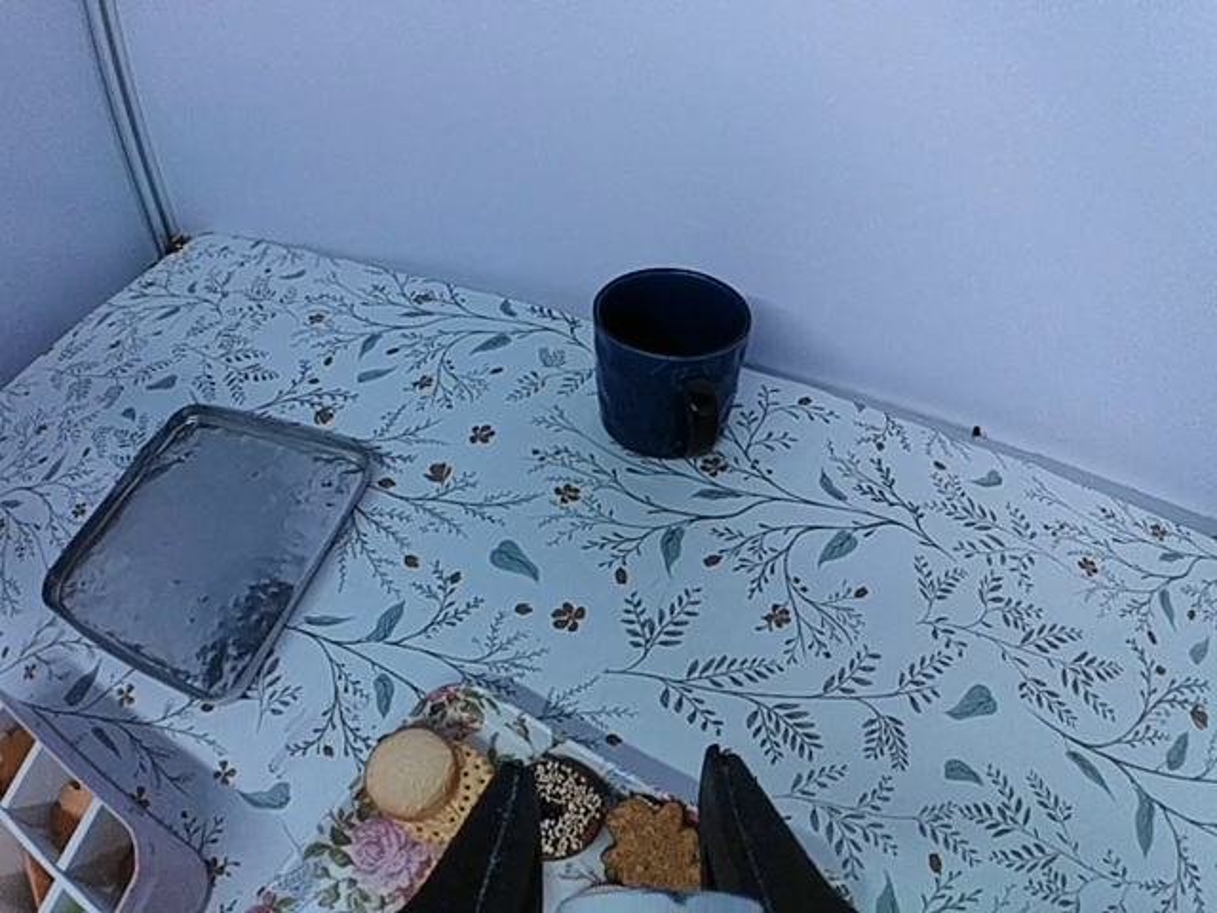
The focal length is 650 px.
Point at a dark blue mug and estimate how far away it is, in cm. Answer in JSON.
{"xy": [674, 328], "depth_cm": 40.1}
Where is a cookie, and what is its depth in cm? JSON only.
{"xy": [567, 788], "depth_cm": 24.2}
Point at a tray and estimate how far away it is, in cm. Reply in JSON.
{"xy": [187, 569], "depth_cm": 32.4}
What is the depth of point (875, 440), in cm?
41.0
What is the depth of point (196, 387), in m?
0.44
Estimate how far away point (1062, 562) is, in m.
0.34
